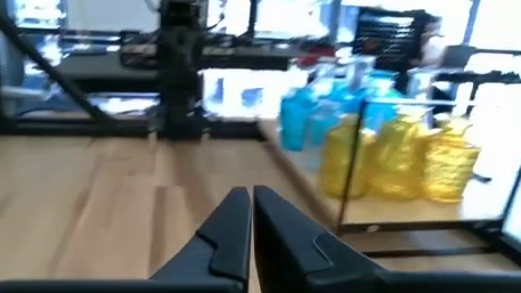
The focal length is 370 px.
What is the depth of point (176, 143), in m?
0.742
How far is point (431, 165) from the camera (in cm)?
45.0
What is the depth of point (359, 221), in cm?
40.0
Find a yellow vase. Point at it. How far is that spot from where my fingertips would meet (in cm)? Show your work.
Where the fingertips would meet: pixel (251, 200), depth ≈ 10.9 cm
Yellow vase: pixel (453, 154), depth ≈ 43.9 cm
Ahead = object depth - fingertip depth = 43.9 - 10.9 = 33.0 cm
Right of the fingertips ≈ 27.4 cm
Down from the fingertips ≈ 0.1 cm
Distance = √(ahead² + right² + down²) = √(33.0² + 27.4² + 0.1²) = 42.9 cm
